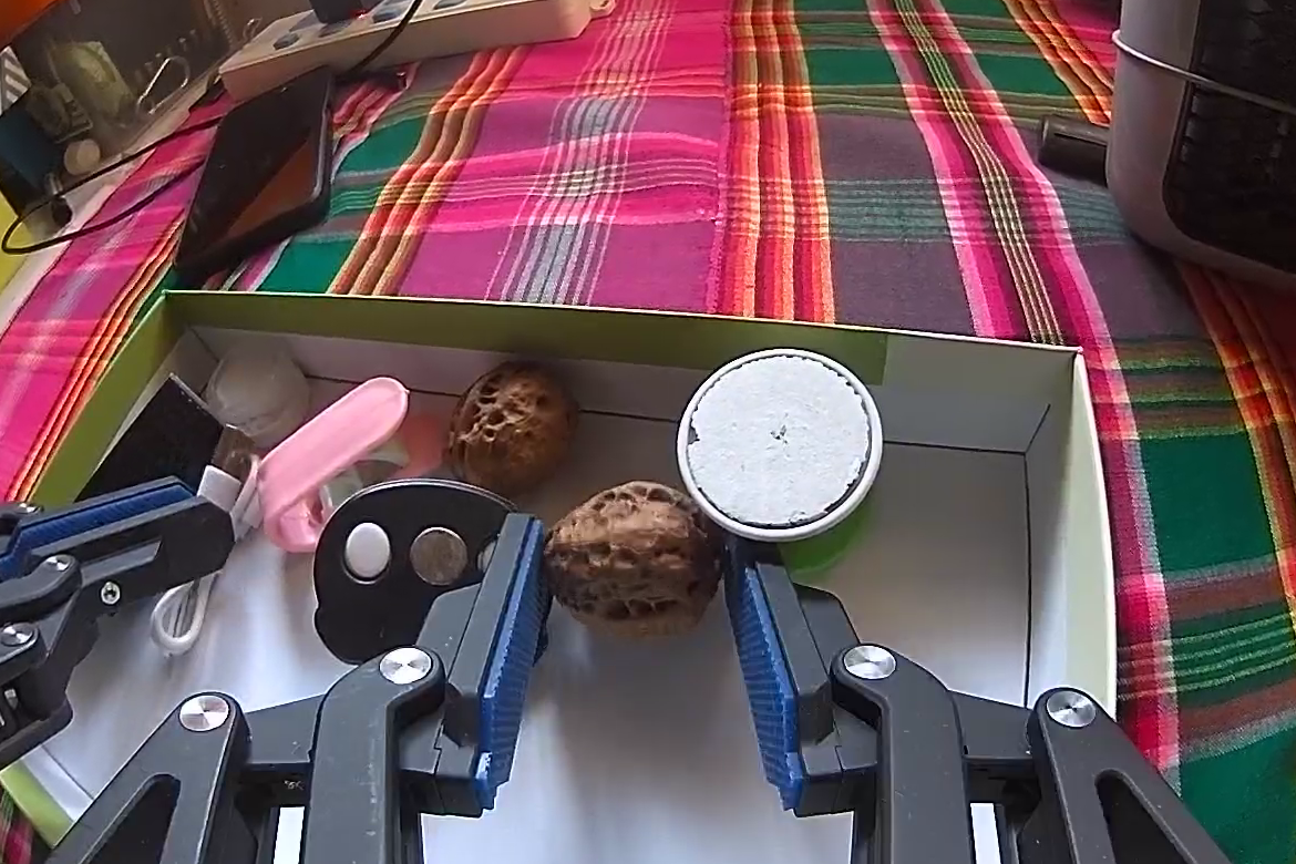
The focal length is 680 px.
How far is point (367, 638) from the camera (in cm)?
11.6
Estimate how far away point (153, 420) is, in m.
0.151
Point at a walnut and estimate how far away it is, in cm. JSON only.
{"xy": [635, 574], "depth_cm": 10.6}
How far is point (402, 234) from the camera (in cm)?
22.2
